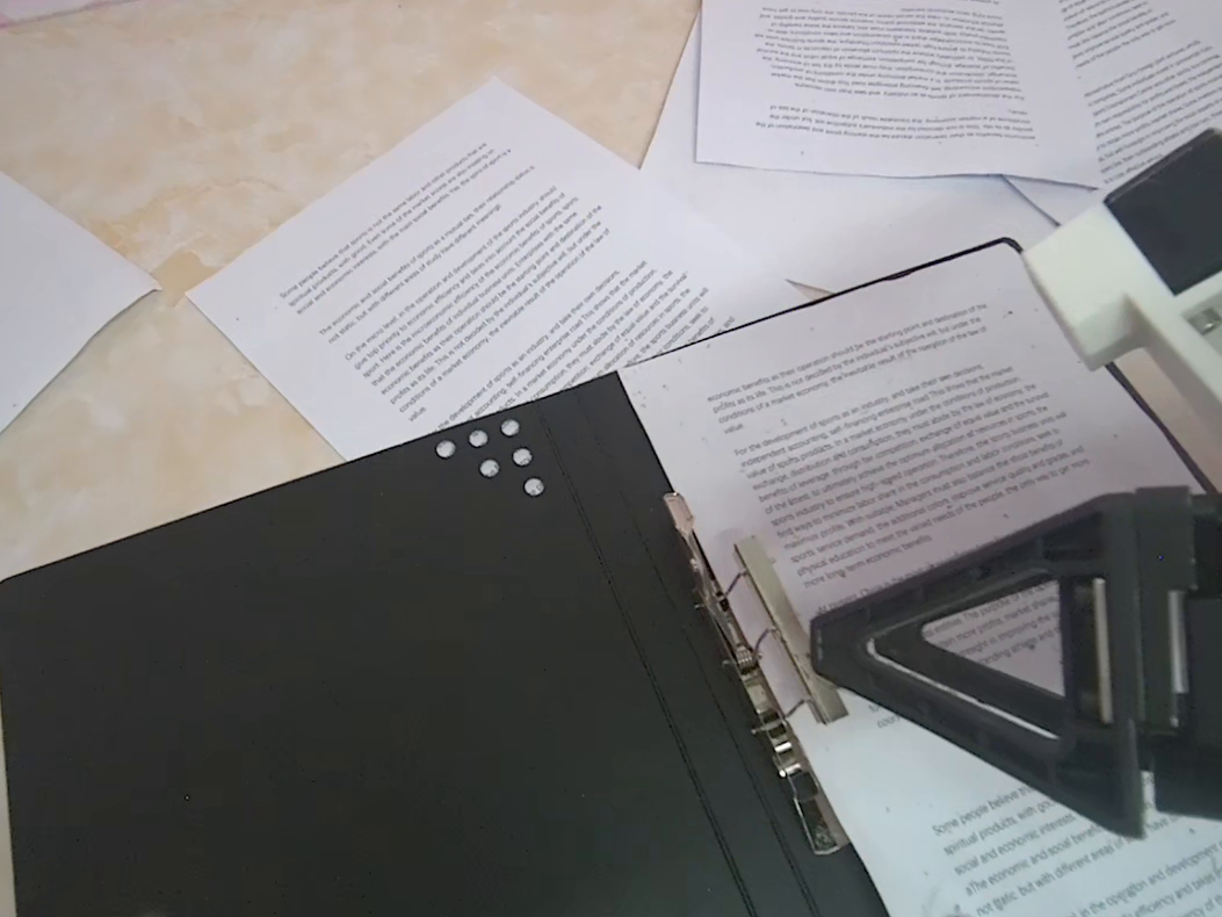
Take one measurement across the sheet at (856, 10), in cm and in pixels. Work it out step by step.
Actual size ≈ 21.3 cm
Edges: (702, 2), (1063, 21)
Size in pixels = √((1063 − 702)² + (21 − 2)²) = 361 px
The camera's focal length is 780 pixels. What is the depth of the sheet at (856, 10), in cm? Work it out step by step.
Depth = focal length × actual size ÷ size in pixels = 780 × 21.3 ÷ 361 = 46.0 cm
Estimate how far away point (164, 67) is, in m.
0.453
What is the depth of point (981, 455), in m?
0.335
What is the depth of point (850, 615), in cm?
21.0
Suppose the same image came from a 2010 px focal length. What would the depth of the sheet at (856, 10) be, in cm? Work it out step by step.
Depth = focal length × actual size ÷ size in pixels = 2010 × 21.3 ÷ 361 = 118.6 cm
